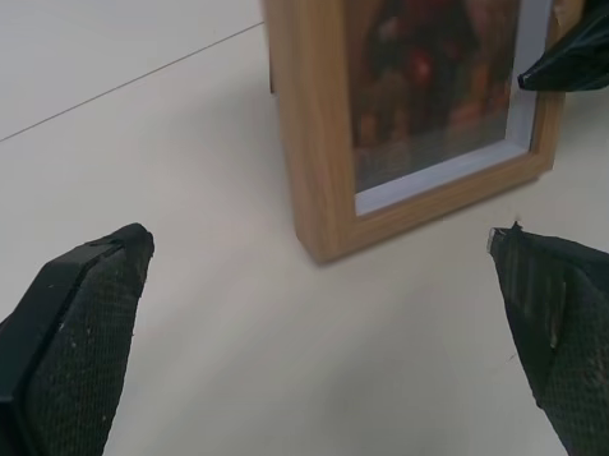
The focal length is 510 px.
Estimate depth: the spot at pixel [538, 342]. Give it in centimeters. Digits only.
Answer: 8.6
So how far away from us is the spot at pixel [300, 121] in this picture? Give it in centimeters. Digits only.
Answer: 15.5
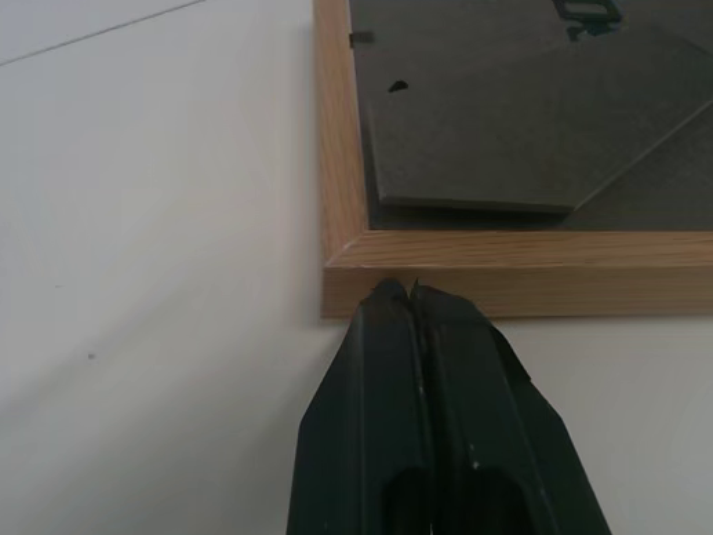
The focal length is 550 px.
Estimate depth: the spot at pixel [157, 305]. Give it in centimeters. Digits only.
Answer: 11.9
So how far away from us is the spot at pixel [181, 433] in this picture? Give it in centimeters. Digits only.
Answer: 10.4
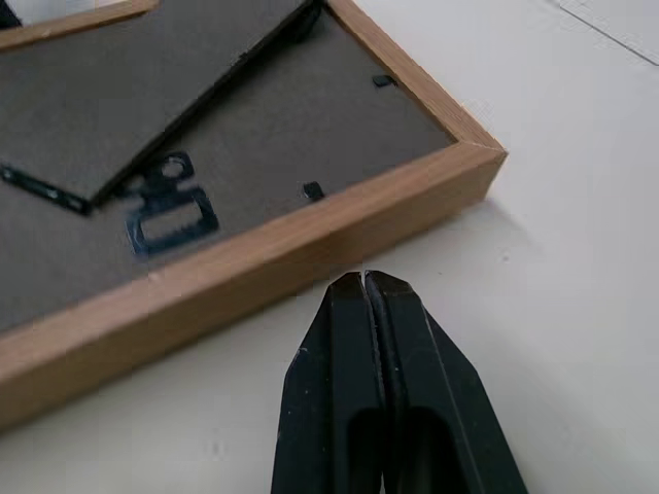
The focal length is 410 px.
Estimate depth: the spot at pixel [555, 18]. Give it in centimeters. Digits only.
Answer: 20.3
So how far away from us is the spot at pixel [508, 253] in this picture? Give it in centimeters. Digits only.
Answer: 12.1
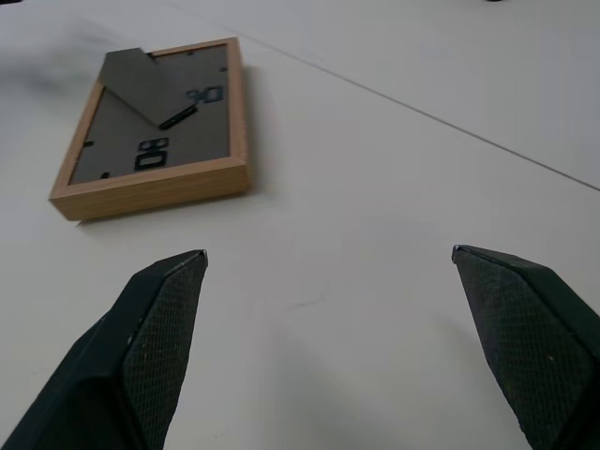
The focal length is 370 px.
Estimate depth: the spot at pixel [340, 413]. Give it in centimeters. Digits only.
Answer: 13.1
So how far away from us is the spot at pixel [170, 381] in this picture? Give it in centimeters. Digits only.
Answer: 7.4
